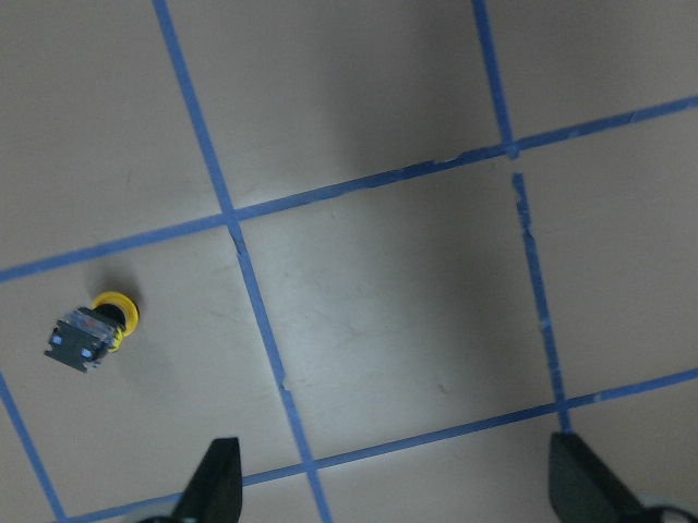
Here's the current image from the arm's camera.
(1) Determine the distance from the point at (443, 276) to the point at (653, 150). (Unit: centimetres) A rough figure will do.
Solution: approx 20 centimeters
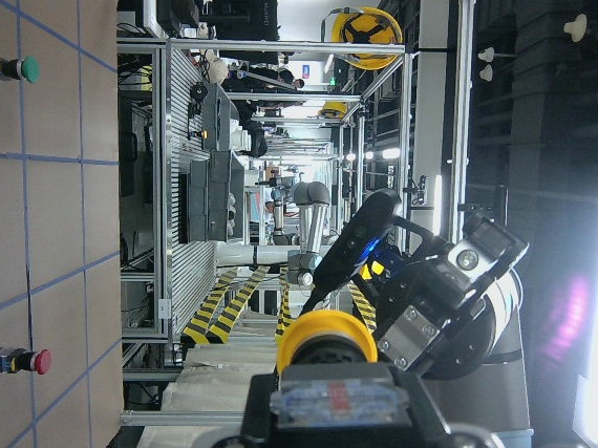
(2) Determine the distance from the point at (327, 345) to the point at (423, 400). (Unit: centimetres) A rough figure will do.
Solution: approx 5 centimeters
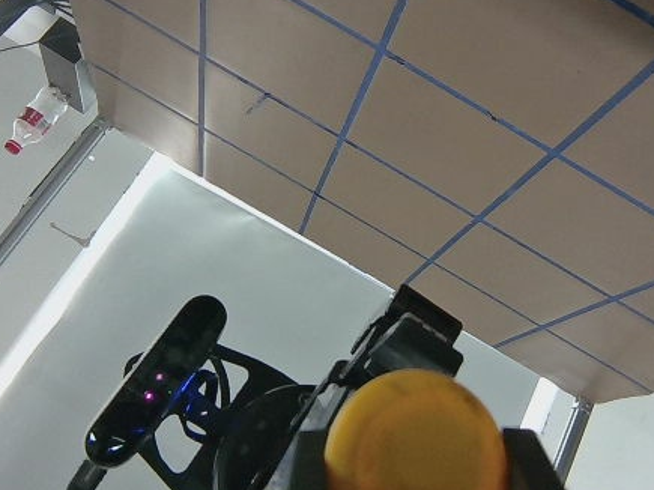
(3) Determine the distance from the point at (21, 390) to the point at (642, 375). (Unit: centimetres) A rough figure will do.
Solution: approx 187 centimeters
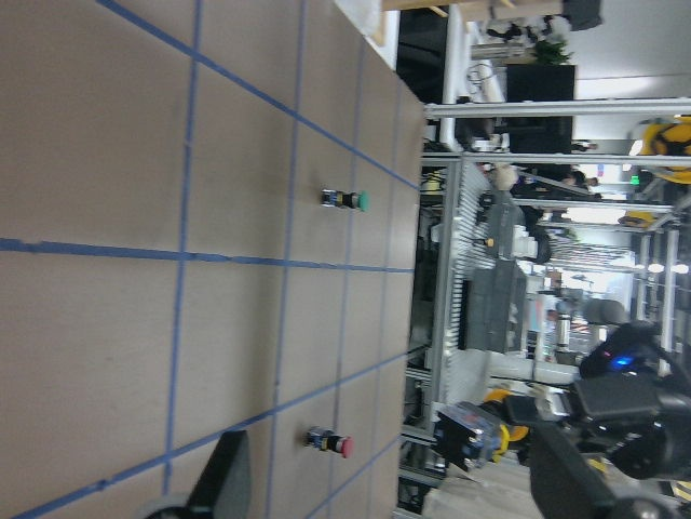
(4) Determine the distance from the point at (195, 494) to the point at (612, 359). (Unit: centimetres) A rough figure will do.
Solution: approx 45 centimeters
